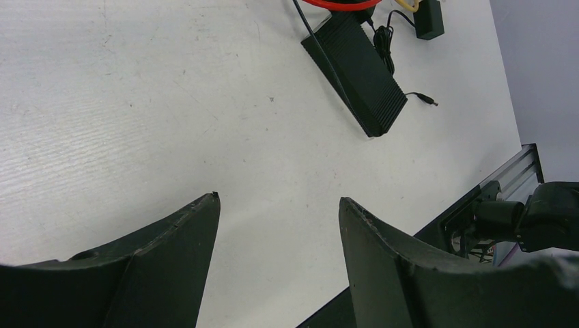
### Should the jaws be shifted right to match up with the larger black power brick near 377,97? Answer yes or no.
yes

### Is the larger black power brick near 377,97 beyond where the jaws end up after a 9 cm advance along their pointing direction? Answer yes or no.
yes

